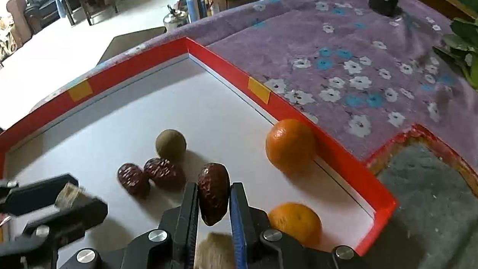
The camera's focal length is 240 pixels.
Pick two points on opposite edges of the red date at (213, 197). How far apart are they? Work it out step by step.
Physical span ~ 3.2 cm
Edges: (211, 162), (216, 223)
Span in the image = sqrt((216 - 211)**2 + (223 - 162)**2) = 61 px
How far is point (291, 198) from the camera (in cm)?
14.2
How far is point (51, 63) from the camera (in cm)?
205.7
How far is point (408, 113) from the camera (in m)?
0.175
